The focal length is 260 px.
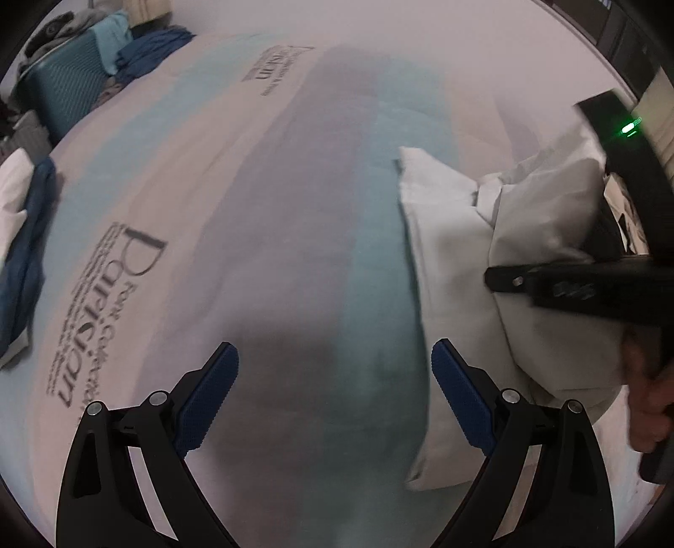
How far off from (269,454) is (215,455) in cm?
4.1

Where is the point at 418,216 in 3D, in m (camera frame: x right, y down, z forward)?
(0.083, -0.060, 0.249)

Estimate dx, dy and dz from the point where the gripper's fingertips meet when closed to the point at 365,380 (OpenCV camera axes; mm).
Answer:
(21, 43, 49)

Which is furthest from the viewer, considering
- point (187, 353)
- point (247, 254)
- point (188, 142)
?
point (188, 142)

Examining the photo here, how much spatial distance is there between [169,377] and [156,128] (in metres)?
0.376

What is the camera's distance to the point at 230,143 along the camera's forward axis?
0.284 meters

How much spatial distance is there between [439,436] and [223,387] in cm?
15.9

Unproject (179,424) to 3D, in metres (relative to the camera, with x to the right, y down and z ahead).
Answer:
(-0.049, 0.046, 0.059)

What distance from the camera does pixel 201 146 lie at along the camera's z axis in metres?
0.275

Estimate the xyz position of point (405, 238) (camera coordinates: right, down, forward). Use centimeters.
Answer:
(6.8, -3.6, 24.8)

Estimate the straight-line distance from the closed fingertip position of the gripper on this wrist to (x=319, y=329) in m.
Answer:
0.063

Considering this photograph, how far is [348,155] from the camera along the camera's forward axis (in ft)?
1.004

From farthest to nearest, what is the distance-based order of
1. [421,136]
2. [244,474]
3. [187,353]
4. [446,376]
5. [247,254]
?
[421,136], [247,254], [187,353], [244,474], [446,376]

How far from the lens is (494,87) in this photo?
513mm

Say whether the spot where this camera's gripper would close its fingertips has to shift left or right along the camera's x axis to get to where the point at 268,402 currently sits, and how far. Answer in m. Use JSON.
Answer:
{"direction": "left", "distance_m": 0.048}

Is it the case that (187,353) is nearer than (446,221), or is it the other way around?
(187,353)

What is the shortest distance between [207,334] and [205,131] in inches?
11.37

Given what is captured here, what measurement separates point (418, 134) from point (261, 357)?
1.297 ft

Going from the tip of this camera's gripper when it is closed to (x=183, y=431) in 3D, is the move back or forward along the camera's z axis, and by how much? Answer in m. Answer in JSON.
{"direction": "back", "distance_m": 0.072}

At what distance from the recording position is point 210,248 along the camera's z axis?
206 mm

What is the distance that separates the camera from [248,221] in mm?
228

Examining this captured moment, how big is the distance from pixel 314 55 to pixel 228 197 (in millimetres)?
463

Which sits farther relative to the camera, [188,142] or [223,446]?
[188,142]

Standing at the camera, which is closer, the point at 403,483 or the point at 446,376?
the point at 446,376

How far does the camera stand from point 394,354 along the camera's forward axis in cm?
19.1

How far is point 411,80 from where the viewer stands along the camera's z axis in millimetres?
451

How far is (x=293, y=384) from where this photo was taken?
17.1cm
